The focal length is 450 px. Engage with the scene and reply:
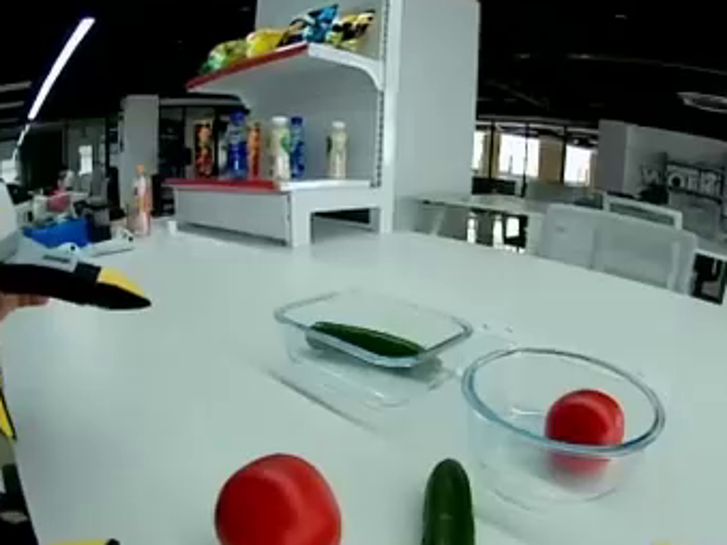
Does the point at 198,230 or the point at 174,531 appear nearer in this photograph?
the point at 174,531

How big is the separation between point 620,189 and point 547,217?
16.011ft

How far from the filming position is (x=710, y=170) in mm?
4514

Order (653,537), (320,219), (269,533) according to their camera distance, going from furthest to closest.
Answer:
(320,219)
(653,537)
(269,533)

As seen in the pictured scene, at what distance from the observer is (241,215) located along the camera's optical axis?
1290mm

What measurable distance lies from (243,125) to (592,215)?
1.052 metres

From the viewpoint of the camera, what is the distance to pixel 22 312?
0.668 meters

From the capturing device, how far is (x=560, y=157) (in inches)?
212.63

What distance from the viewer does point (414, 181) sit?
10.282 ft

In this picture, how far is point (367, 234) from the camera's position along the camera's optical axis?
1380mm

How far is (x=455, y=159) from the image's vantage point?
11.379 feet

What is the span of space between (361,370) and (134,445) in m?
0.258

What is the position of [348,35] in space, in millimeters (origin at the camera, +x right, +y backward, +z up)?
(-48, -1247, 729)

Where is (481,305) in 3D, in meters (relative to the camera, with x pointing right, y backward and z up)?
(0.197, -0.735, -0.053)

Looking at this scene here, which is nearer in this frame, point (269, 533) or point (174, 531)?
point (269, 533)

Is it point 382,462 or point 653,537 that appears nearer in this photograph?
point 653,537

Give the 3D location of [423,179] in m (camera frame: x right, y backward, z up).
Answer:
(0.428, -3.204, 0.680)

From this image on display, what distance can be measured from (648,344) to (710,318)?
329 mm

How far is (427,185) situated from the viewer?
127.97 inches

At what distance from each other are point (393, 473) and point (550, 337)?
37.8 cm

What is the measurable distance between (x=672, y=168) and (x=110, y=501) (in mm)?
6463

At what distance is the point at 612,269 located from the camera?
112.4 centimetres

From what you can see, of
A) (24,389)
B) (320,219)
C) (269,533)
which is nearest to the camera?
(269,533)
